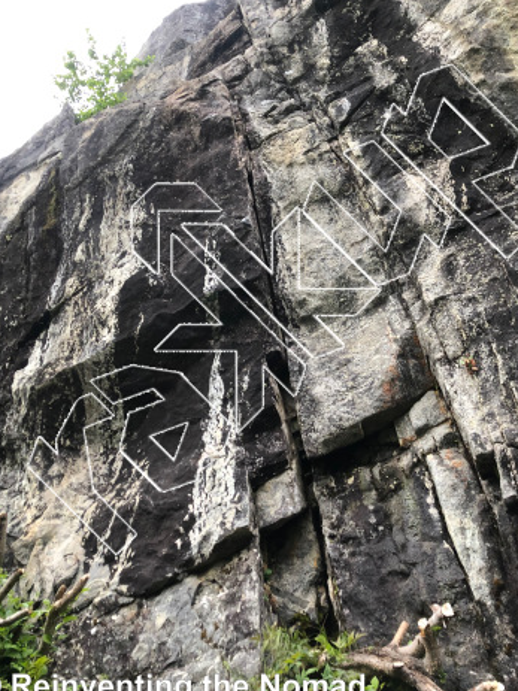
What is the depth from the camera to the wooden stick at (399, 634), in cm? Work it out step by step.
Opposite edges: (407, 621), (392, 648)
Real span across the line of sight ≈ 23.2 cm
Span in pixels = √((407 − 392)² + (648 − 621)²) = 31 px
Focal length ≈ 580 px
Distance = focal length × real span ÷ span in pixels = 580 × 23.2 ÷ 31 = 434.1 cm
